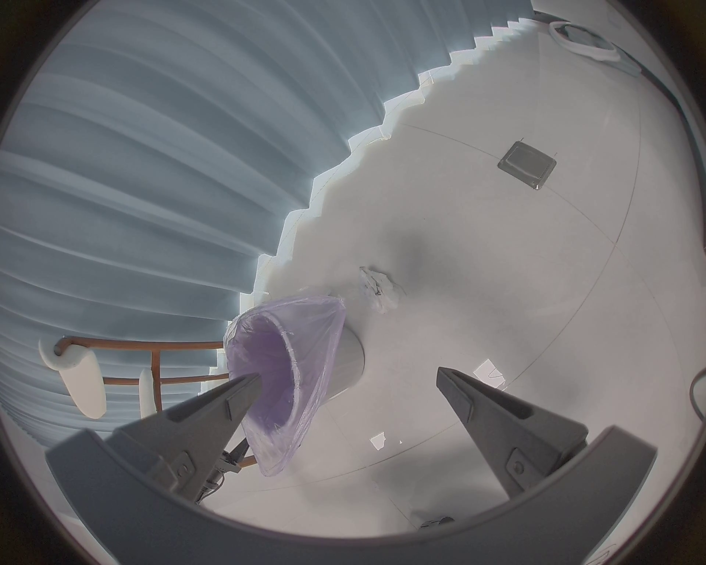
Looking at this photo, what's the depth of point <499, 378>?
28.6 centimetres.
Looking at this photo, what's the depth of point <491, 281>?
33.2 centimetres.
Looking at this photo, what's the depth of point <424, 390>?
36.3 centimetres.
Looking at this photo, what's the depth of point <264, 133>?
44.6 centimetres.
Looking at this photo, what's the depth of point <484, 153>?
36.7 centimetres.
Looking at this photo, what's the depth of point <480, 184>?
36.8 centimetres.
